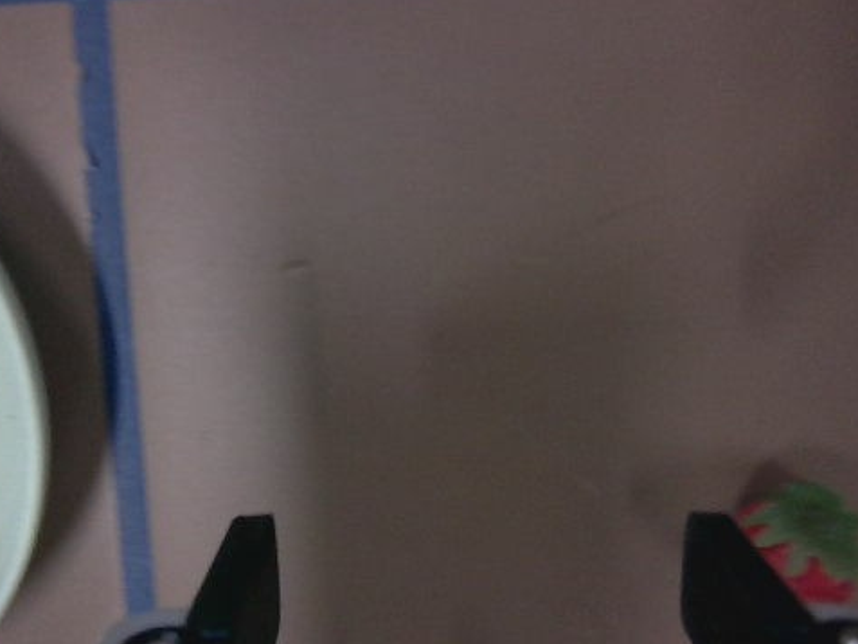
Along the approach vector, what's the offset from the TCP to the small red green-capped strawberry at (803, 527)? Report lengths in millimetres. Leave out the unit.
42
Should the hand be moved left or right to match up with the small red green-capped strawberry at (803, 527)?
right
